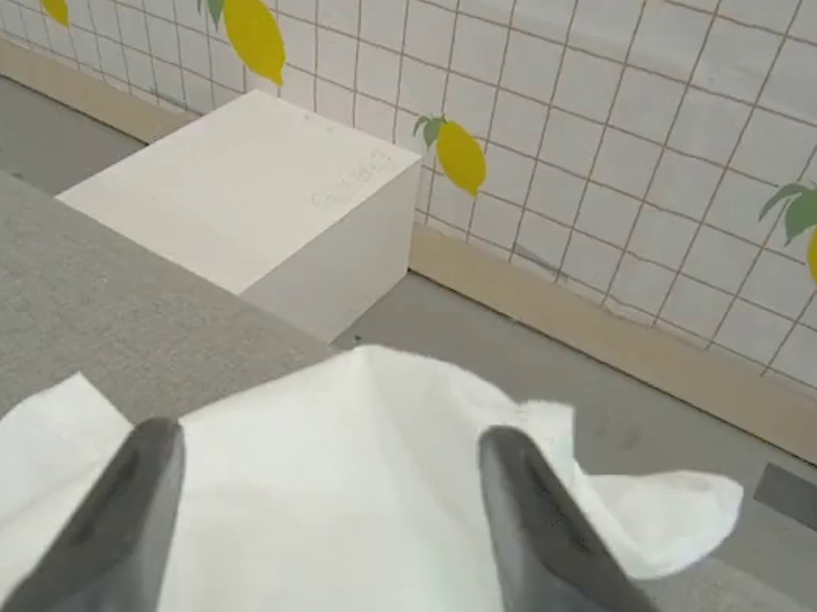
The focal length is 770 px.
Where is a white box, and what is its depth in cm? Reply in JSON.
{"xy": [264, 197], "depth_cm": 71.1}
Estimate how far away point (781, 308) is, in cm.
62.5
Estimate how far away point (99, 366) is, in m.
0.248
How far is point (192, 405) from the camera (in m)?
0.236
